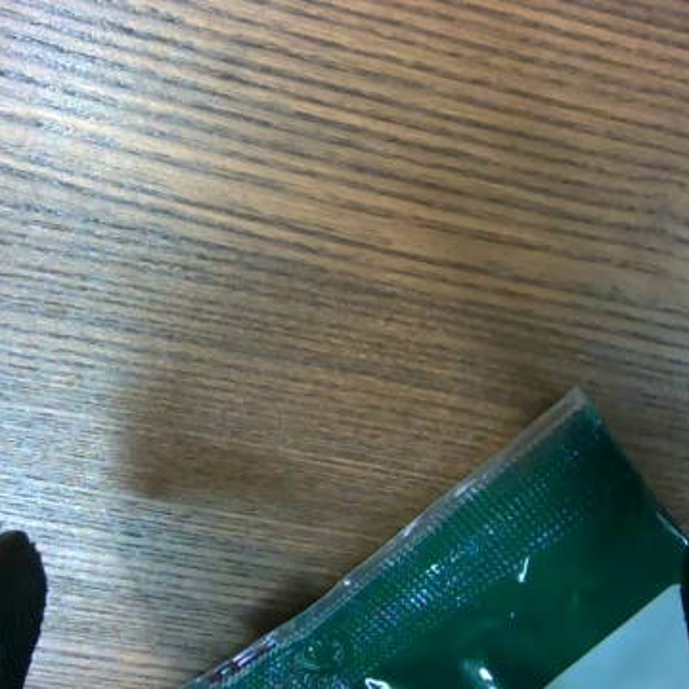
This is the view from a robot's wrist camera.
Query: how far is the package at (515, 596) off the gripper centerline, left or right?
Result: Right: 3.0 centimeters.
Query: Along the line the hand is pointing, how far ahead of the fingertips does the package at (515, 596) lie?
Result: Approx. 1.6 centimeters.
